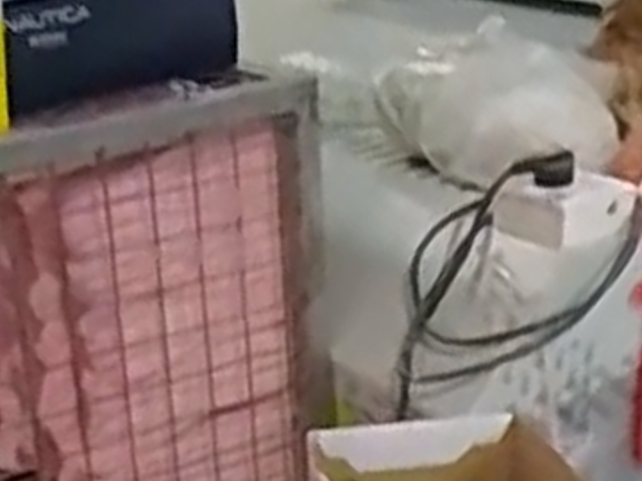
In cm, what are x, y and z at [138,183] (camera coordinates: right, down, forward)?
(-14.7, -4.6, 109.3)

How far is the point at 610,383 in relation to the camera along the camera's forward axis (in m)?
1.19

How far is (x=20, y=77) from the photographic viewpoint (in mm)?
1085

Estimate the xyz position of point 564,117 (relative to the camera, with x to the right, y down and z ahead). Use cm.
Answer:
(22.8, -11.5, 129.0)

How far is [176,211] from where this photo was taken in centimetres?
111.8

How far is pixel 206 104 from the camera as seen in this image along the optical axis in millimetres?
1108

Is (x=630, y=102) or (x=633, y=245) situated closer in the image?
(x=633, y=245)

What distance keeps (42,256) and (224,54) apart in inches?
9.54

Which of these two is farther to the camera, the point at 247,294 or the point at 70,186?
the point at 247,294

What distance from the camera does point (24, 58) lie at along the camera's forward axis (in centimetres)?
107.7

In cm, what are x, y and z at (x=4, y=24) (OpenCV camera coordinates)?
(-23.8, -16.2, 102.2)

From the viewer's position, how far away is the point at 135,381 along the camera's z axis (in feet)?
3.73

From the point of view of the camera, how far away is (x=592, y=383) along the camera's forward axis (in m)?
1.18

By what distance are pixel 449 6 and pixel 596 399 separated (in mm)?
1328

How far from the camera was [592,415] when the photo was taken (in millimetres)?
1189

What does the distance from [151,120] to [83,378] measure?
233 mm

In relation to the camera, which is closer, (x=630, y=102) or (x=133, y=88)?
(x=133, y=88)

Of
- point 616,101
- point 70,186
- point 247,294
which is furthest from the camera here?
point 616,101

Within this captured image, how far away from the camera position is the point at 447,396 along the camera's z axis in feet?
3.75

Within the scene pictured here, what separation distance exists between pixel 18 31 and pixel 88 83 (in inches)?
3.81

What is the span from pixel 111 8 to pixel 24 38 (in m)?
0.09

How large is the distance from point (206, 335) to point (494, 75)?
1.374ft

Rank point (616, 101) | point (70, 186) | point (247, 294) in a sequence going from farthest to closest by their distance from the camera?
1. point (616, 101)
2. point (247, 294)
3. point (70, 186)
